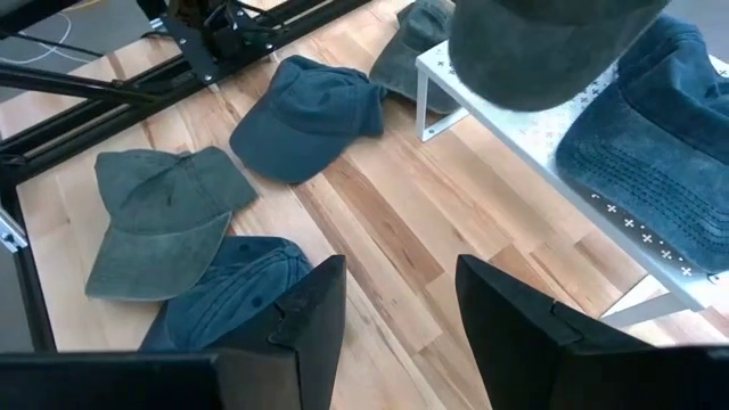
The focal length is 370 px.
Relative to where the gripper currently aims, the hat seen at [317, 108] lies 81 mm to the left and 6 mm up.
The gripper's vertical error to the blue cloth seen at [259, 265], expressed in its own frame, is 137 mm down.
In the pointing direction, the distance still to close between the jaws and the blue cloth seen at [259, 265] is 238 mm.
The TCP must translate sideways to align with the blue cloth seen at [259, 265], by 127 mm to the left.
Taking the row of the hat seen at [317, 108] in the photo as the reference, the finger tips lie below it.
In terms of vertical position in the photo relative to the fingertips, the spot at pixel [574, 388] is further down.
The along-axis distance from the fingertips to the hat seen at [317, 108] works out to 387 mm.
